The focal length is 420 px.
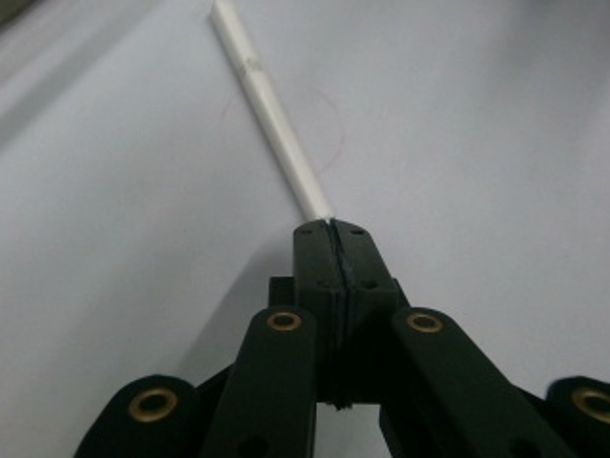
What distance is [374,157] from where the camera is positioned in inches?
5.24

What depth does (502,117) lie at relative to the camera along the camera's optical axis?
147 mm

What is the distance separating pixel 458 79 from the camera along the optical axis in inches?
5.94

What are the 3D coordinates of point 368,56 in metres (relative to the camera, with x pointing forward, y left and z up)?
(0.150, -0.023, 0.062)

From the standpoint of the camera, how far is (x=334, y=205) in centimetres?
12.5

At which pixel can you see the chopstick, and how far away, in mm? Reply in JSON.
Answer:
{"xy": [275, 113], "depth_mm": 134}

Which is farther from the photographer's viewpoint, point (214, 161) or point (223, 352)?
point (214, 161)

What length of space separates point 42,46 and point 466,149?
0.474 ft

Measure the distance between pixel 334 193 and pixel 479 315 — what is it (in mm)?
54

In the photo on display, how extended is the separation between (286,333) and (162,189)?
7.1 cm

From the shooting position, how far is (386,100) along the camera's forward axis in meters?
0.14

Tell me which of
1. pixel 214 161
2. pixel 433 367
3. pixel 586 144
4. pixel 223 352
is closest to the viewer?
pixel 433 367

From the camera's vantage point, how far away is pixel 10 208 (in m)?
0.11

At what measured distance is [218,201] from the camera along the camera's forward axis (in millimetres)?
120

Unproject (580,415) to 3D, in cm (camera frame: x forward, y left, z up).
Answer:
(5.2, -3.4, -2.3)

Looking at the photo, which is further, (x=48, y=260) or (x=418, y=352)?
(x=48, y=260)

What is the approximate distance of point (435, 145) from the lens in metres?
0.14

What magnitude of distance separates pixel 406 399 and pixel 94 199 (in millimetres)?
98
